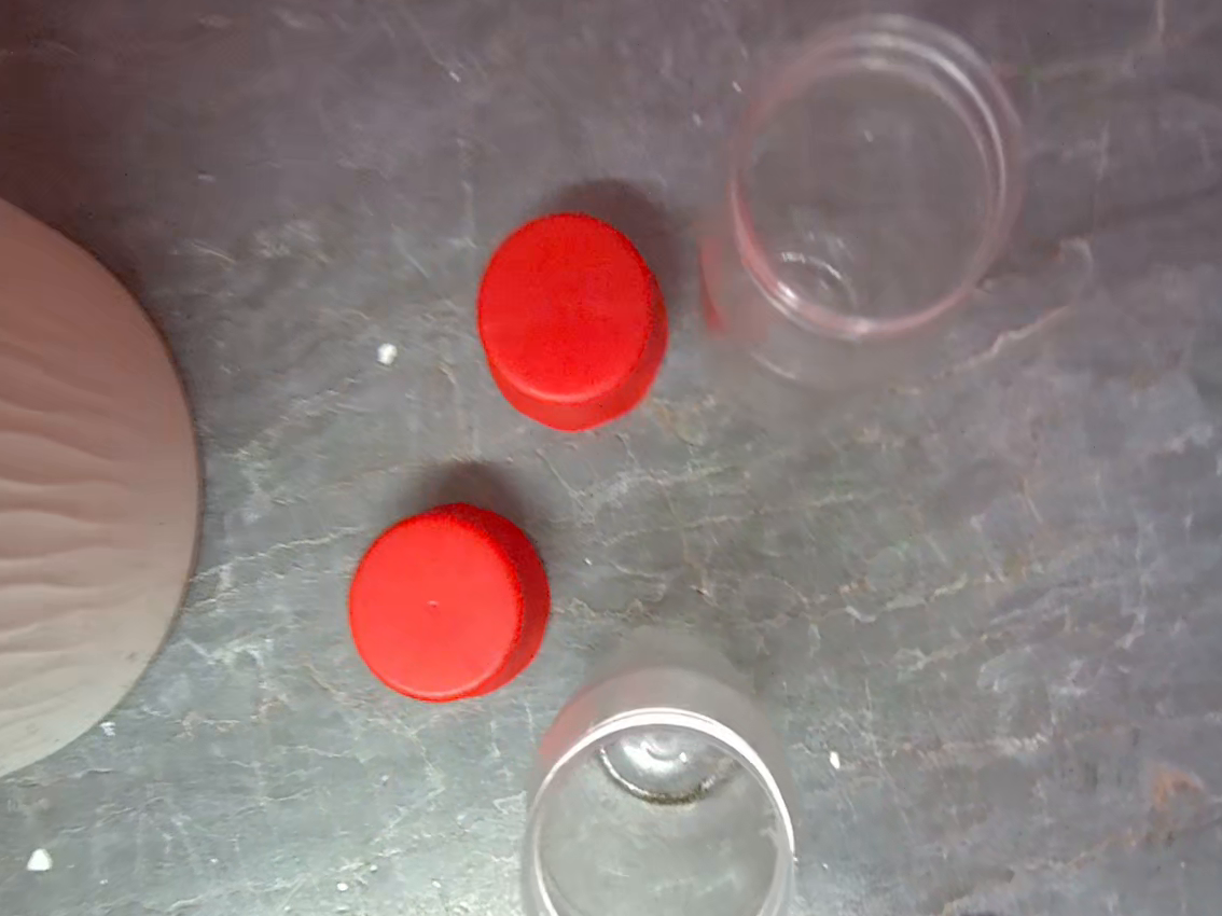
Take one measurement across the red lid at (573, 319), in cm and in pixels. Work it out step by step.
Actual span ~ 6.5 cm
Edges: (485, 347), (660, 293)
Apparent span = sqrt((660 - 485)**2 + (347 - 293)**2) = 183 px
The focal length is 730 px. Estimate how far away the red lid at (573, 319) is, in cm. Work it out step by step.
Distance = focal length * actual span / apparent span = 730 * 6.5 / 183 = 25.9 cm
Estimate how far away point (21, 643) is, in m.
0.222
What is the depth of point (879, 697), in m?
0.286
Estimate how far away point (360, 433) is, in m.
0.292
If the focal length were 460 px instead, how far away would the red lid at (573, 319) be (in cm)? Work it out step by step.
Distance = focal length * actual span / apparent span = 460 * 6.5 / 183 = 16.3 cm
